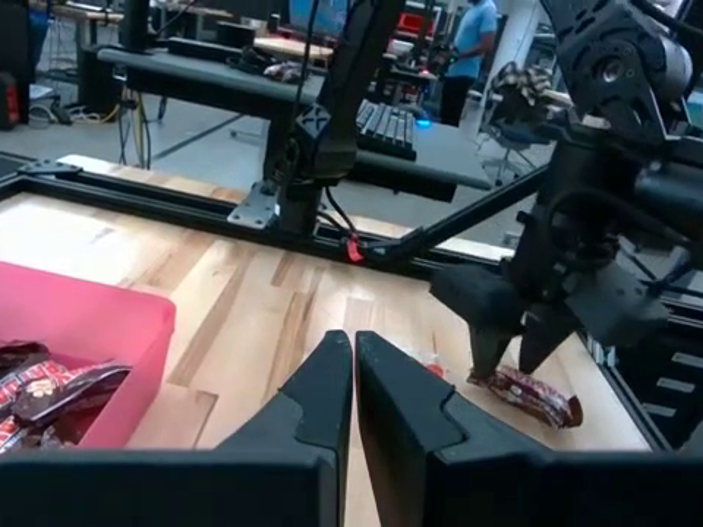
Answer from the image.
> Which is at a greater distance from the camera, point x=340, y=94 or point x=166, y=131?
Point x=166, y=131
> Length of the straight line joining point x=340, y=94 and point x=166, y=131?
Approximately 4061 millimetres
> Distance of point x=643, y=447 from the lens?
Approximately 425 millimetres
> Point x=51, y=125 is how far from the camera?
Approximately 3849 millimetres
